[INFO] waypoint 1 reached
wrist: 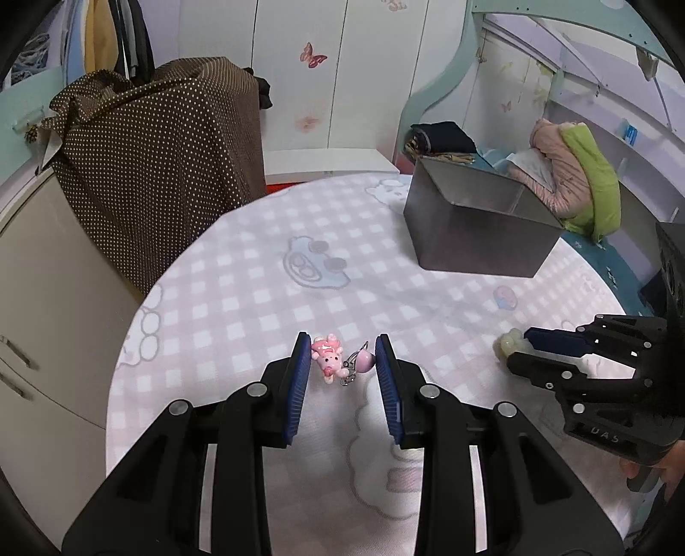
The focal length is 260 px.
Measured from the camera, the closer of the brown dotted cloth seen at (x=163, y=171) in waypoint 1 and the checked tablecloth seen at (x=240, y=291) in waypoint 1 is the checked tablecloth.
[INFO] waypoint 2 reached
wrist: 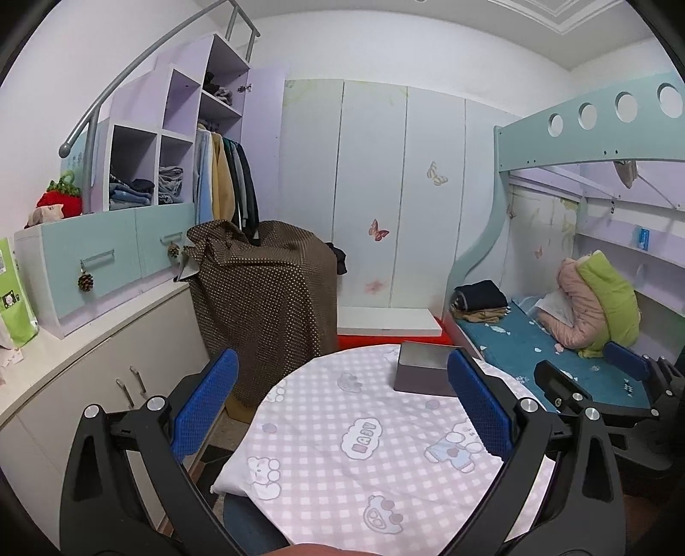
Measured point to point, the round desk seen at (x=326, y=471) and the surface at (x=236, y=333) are 0.772 m apart.
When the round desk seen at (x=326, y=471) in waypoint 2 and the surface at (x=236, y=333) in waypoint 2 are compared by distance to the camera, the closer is the round desk seen at (x=326, y=471) in waypoint 2.
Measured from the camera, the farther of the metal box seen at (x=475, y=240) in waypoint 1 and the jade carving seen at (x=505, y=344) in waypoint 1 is the metal box.
